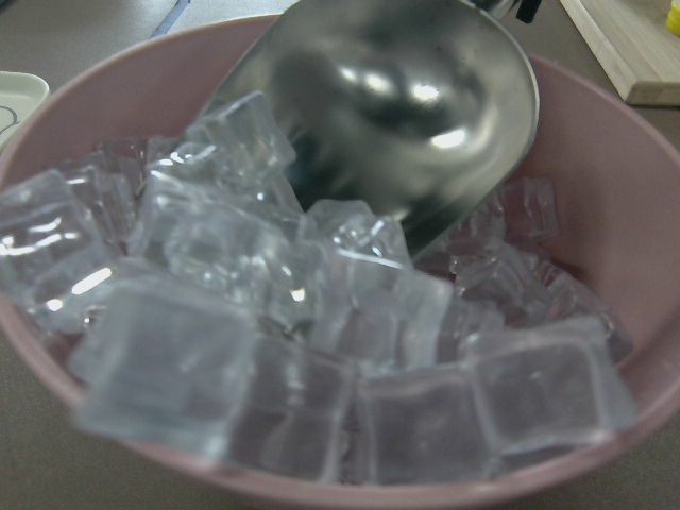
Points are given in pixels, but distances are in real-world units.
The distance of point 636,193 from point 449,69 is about 78mm.
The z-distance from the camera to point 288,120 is 185mm.
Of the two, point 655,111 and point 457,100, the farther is point 655,111.
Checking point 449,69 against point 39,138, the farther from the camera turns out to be point 449,69.
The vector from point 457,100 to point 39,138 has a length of 139mm.
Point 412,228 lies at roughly 171mm from the camera.
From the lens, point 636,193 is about 164mm away.
